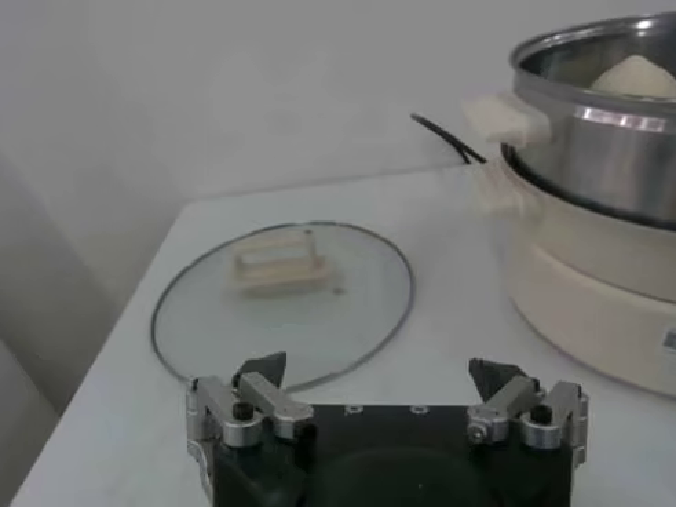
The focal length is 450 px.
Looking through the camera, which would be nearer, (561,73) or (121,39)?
(561,73)

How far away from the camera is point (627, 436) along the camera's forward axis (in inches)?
11.61

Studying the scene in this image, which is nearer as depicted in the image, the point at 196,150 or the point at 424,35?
the point at 424,35

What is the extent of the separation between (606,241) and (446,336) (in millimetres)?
156

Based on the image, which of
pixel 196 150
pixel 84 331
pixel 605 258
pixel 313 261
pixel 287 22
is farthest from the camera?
pixel 84 331

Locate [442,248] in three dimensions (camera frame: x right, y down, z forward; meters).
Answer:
(0.118, -0.005, 0.505)

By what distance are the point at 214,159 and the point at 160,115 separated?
3.59 inches

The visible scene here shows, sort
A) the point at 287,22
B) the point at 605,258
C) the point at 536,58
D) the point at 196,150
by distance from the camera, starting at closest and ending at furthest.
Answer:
the point at 605,258
the point at 536,58
the point at 287,22
the point at 196,150

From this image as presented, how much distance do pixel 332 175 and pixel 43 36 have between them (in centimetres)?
40.8

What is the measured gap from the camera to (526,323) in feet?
1.288

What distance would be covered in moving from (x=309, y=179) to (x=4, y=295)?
576 millimetres

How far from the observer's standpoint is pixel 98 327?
84.0 centimetres

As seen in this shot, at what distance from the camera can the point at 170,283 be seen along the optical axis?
52.2cm

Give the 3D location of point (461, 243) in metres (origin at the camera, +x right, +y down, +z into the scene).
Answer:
(0.141, -0.012, 0.510)

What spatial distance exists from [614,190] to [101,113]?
2.080 ft

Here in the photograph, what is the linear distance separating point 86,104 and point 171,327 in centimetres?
36.7

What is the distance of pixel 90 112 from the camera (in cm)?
63.2

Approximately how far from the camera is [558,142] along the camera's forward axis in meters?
0.287

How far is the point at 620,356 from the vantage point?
0.315 metres

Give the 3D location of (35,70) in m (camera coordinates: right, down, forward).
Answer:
(-0.394, -0.237, 0.601)

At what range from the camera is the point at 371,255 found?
0.511m

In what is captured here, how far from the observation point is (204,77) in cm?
60.9

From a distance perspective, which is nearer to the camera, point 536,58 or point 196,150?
point 536,58
